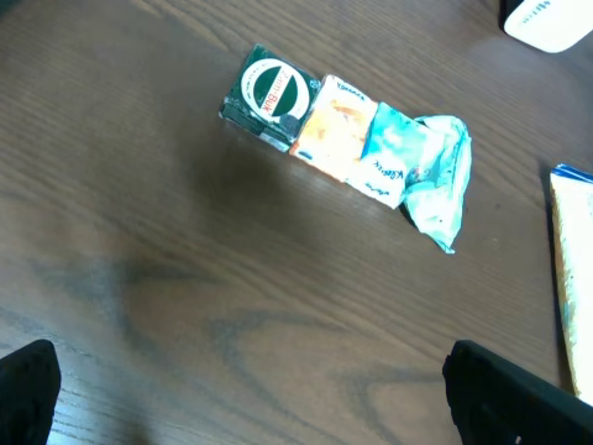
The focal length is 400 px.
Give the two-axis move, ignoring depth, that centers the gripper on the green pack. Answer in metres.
right by 0.013 m, up by 0.018 m
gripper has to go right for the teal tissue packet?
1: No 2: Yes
2: Yes
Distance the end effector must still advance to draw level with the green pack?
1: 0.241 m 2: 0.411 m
1: 0.241 m
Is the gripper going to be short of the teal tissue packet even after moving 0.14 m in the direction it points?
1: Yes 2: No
1: Yes
